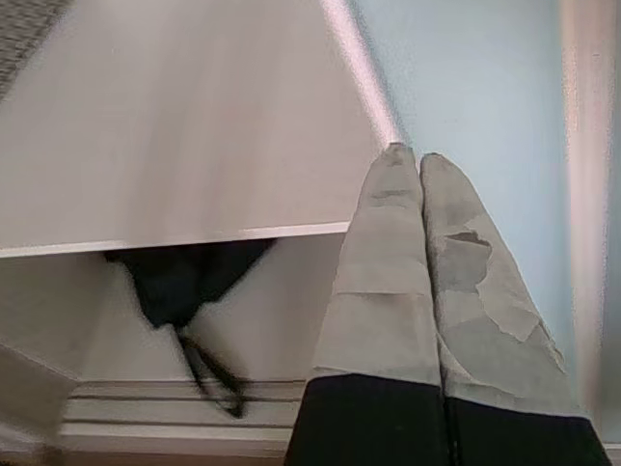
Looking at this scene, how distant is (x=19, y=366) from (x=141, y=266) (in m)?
0.24

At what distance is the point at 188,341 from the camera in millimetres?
1081

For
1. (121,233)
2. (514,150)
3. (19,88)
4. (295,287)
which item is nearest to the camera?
(514,150)

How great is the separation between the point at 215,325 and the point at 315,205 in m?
0.58

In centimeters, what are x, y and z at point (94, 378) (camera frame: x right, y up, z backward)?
(-38.4, -25.9, -115.2)

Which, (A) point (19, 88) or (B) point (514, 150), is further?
(A) point (19, 88)

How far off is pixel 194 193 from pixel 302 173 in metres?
0.12

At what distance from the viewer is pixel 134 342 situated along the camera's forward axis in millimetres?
1164

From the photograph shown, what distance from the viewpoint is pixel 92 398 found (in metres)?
1.13

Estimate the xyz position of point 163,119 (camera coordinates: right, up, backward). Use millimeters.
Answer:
(-171, 134, -734)

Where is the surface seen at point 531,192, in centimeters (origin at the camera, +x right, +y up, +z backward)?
(14.4, 2.6, -39.2)

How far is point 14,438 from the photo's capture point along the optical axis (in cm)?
108.9

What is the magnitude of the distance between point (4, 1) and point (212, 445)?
2.388 feet

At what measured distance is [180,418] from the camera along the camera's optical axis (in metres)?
1.06

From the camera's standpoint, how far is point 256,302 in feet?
3.66

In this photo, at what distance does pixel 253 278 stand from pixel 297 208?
55.7 centimetres

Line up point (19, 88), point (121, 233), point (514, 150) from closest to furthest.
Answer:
point (514, 150)
point (121, 233)
point (19, 88)

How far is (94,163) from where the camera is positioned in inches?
28.80

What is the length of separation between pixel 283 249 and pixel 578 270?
2.461 feet

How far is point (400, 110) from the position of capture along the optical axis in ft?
1.12

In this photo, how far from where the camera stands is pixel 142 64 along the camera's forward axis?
80.4 cm

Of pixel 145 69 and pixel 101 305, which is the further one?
pixel 101 305

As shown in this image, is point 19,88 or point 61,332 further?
point 61,332
